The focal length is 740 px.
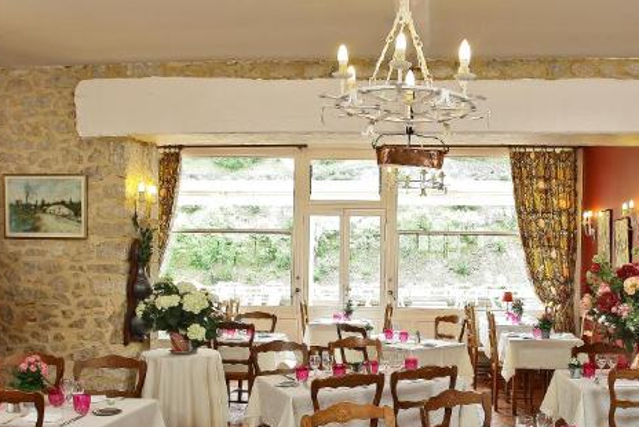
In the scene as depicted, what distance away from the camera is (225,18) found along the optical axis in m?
5.49

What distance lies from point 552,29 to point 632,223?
335 centimetres

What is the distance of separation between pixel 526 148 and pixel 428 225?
1665 millimetres

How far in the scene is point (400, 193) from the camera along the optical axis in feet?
33.1

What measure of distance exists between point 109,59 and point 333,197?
4149mm

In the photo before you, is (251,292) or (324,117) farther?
(251,292)

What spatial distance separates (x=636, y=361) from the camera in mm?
4509

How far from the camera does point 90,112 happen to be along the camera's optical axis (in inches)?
266

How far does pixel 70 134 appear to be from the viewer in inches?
272

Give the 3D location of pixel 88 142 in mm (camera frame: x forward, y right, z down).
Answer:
(6901, -2040, -616)

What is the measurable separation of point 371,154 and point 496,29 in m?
4.63

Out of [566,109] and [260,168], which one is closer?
[566,109]

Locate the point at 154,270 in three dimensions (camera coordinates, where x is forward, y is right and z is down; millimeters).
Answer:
(9608, -2066, 748)

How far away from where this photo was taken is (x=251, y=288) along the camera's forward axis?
10.2 meters

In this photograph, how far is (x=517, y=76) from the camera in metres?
6.22

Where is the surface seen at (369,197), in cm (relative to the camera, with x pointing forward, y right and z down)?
(1012, 71, -20)

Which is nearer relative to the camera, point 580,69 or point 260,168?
point 580,69

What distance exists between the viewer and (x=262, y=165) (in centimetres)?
1034

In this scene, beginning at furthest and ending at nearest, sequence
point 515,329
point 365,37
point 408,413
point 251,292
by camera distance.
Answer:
point 251,292 > point 515,329 > point 365,37 > point 408,413

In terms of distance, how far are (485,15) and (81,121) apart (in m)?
3.64

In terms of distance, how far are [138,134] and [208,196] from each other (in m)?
3.66

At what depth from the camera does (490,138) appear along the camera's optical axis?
6944 millimetres

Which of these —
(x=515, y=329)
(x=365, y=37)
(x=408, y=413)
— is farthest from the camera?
(x=515, y=329)
